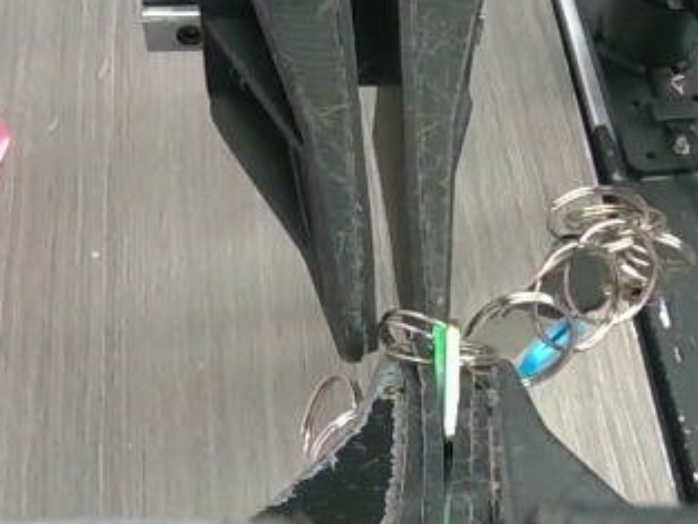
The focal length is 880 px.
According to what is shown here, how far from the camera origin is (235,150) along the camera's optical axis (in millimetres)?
198

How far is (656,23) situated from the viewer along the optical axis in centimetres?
49.6

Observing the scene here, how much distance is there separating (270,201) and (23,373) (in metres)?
0.327

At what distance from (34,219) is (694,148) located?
1.261ft

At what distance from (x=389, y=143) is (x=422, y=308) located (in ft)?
0.113

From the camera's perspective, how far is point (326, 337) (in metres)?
0.472

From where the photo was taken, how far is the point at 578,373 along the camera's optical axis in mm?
454

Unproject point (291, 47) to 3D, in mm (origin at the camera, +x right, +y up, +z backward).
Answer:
(-9, 36, -151)

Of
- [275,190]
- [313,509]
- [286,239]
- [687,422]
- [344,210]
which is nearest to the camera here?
[313,509]

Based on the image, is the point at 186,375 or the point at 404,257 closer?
the point at 404,257

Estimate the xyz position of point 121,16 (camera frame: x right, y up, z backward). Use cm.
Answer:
(-14.4, 15.7, -58.7)

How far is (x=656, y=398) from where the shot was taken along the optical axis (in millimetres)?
454

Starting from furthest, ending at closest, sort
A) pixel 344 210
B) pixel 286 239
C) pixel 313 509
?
pixel 286 239
pixel 344 210
pixel 313 509

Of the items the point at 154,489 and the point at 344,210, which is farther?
the point at 154,489

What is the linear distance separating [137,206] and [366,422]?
425 mm

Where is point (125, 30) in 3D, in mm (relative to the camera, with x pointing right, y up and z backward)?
(-140, 147, -582)

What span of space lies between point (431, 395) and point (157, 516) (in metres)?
0.341

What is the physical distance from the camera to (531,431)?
0.105 meters

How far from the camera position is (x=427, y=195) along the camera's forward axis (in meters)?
0.157

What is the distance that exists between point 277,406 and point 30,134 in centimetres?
22.9

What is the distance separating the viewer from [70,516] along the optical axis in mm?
436

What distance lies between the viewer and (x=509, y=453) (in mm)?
98

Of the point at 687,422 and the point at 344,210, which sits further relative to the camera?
the point at 687,422
